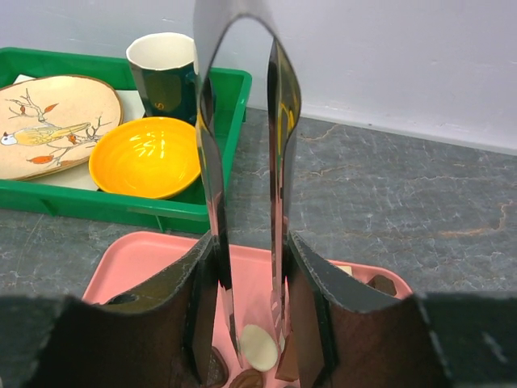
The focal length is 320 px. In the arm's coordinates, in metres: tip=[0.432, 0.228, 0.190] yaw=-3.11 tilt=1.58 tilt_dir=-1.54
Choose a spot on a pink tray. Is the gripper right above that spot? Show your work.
Pink tray: pixel (139, 255)
Going straight down, the gripper lands at: (247, 339)
Offset right in the image ≈ -0.112 m
Offset up in the image ≈ 0.084 m
Image right, in the arm's axes = (cos(yaw), sin(yaw)) = (cos(-3.11), sin(-3.11)) = (-1.000, -0.032)
Image up, in the arm's axes = (-sin(yaw), cos(yaw)) = (0.032, -1.000)
Move = offset right × image right + offset up × image up = -0.112 × (-1.000, -0.032) + 0.084 × (0.032, -1.000) = (0.115, -0.080) m
Goal = tip + move = (0.432, 0.228) + (0.115, -0.080) = (0.547, 0.148) m
Distance to move = √(0.115² + (-0.080)²) = 0.140 m
Lined up (within 0.02 m)? 0.140 ≥ 0.02, so no
